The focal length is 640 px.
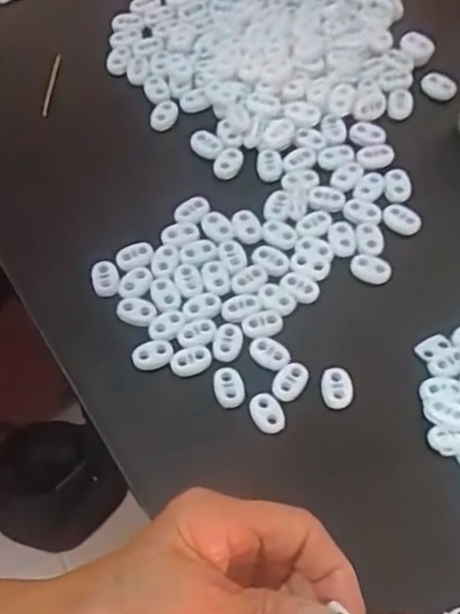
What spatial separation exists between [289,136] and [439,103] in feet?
0.35

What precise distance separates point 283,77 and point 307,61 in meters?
0.02

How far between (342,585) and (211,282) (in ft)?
0.63

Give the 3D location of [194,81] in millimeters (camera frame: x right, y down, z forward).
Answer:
(-27, -140, 460)

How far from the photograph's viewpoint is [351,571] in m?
0.24

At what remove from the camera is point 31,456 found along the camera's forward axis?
3.500 ft

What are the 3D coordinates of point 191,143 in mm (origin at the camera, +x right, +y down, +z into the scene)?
(-27, -97, 434)

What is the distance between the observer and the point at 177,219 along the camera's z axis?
39.9cm

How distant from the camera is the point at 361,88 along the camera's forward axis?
46.4 centimetres

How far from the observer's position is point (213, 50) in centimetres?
46.9

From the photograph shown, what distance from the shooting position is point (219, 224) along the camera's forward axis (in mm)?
399

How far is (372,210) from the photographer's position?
413 mm

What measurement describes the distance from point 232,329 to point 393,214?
12.3cm

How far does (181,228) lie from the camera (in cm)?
39.7

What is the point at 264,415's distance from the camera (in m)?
0.33

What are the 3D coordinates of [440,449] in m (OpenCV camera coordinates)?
(0.106, 0.075, 0.330)

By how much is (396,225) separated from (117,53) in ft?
0.73

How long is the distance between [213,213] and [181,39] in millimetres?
148
